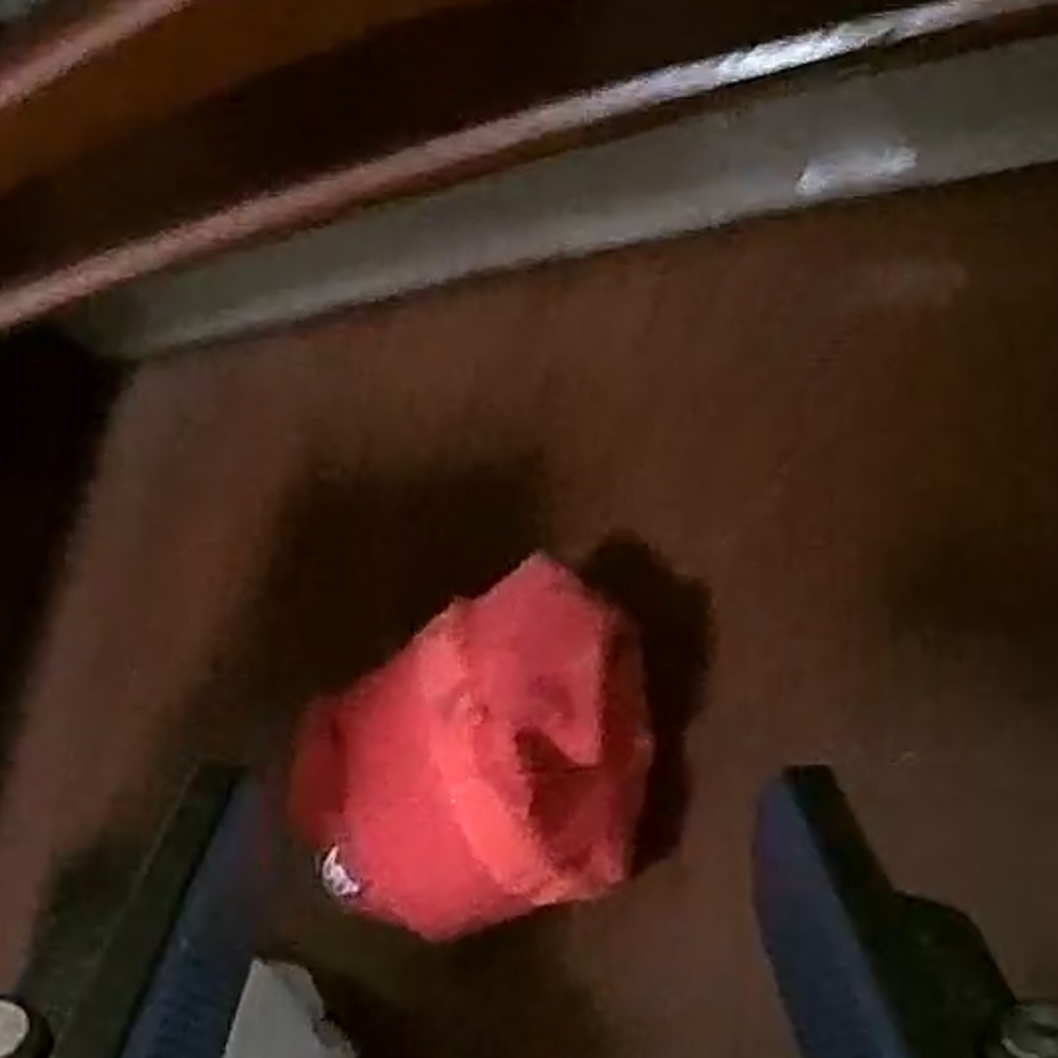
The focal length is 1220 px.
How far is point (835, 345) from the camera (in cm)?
23.7
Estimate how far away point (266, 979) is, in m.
0.223
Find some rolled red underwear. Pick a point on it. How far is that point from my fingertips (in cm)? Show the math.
Where the fingertips would meet: pixel (514, 818), depth ≈ 12.9 cm
Rolled red underwear: pixel (482, 783), depth ≈ 20.1 cm
Ahead = object depth - fingertip depth = 20.1 - 12.9 = 7.2 cm
Right of the fingertips ≈ -0.5 cm
Down from the fingertips ≈ 1.4 cm
Straight-line distance = √(ahead² + right² + down²) = √(7.2² + (-0.5)² + 1.4²) = 7.4 cm
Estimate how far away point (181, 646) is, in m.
0.301
